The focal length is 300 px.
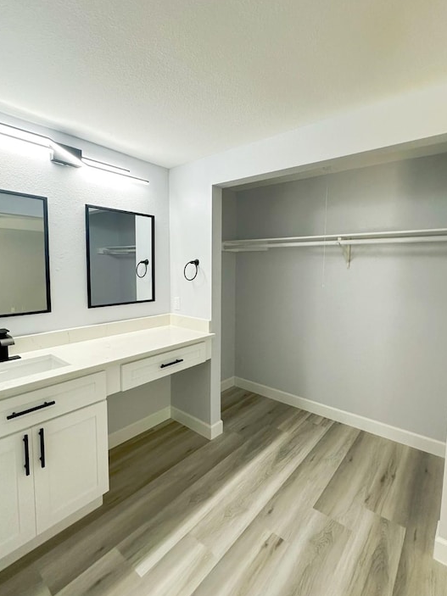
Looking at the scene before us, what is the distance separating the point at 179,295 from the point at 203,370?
73 centimetres

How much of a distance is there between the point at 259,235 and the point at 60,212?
198 centimetres

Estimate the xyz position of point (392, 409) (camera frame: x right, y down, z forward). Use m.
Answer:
(1.45, 0.96, 2.58)

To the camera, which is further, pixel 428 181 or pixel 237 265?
pixel 237 265

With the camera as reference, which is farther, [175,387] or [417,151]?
[175,387]

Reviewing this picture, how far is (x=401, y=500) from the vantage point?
1953 millimetres

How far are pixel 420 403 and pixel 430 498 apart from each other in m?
0.70

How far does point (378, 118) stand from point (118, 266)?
6.74 ft

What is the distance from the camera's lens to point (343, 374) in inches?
111

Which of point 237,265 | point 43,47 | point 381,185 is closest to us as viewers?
point 43,47

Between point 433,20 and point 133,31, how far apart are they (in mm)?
1136

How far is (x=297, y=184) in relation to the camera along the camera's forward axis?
2995 millimetres

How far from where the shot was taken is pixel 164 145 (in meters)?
2.23

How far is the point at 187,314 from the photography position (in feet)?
8.99

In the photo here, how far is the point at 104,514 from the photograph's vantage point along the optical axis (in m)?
1.85

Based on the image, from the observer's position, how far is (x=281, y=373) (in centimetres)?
327

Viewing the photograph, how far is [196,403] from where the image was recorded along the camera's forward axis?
271cm

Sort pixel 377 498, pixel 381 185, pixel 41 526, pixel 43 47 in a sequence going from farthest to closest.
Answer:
pixel 381 185 > pixel 377 498 > pixel 41 526 > pixel 43 47

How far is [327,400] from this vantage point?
2.95 metres

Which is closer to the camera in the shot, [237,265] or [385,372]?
[385,372]

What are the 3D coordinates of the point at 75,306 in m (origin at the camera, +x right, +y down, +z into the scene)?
(-1.10, 0.06, 2.21)

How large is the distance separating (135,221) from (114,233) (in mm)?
227

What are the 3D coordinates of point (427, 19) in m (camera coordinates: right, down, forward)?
(0.75, -1.03, 1.08)
